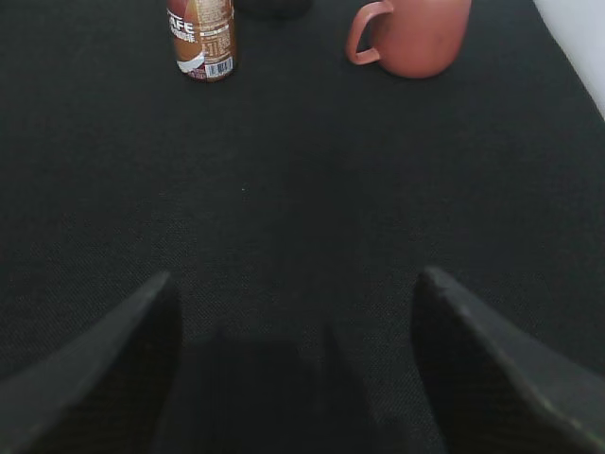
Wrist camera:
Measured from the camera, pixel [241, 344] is 246 millimetres away.
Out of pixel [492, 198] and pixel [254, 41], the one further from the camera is pixel [254, 41].
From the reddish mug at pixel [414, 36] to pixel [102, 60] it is 260 millimetres.
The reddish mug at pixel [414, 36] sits 361 millimetres from the camera.
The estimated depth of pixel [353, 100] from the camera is 366 millimetres.
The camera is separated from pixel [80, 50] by 406 millimetres.
